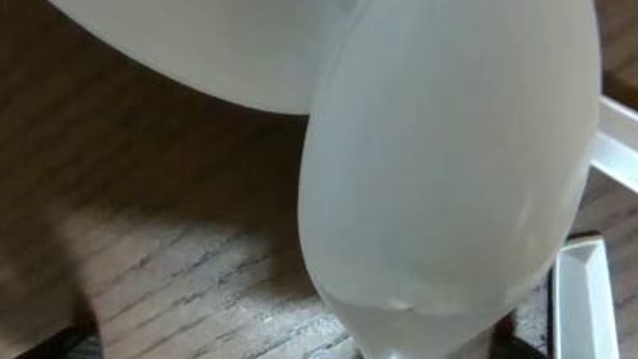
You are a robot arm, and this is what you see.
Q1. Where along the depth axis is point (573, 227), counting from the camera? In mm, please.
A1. 87

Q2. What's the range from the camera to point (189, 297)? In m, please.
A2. 0.091

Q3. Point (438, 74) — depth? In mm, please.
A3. 67

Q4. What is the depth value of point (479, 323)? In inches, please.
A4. 3.2

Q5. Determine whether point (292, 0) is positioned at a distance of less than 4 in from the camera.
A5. Yes.

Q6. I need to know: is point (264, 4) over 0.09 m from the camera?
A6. No.

